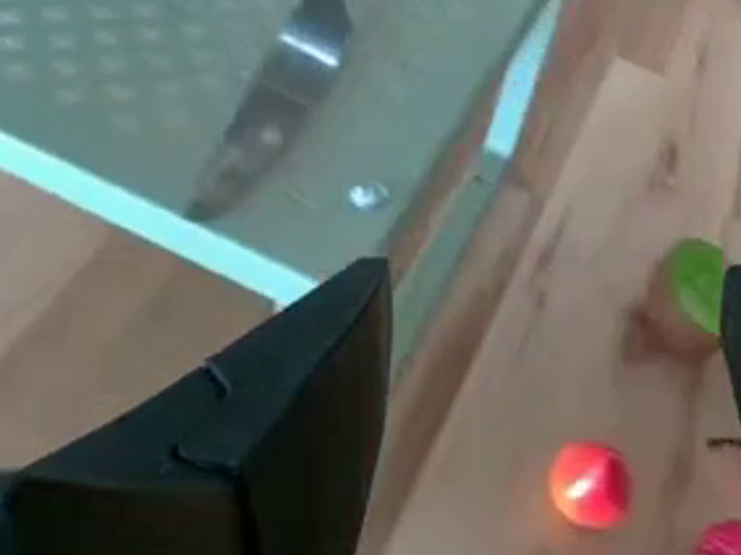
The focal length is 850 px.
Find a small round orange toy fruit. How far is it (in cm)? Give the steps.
Position in the image: (590, 485)
Edges: (589, 443), (589, 527)
Apparent span = 527 - 443 = 84 px
True span ≈ 2.9 cm
Depth = focal length * true span / apparent span = 850 * 2.9 / 84 = 29.3 cm
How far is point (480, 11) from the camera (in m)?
0.271
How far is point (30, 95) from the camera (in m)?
0.203
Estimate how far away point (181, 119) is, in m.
0.208
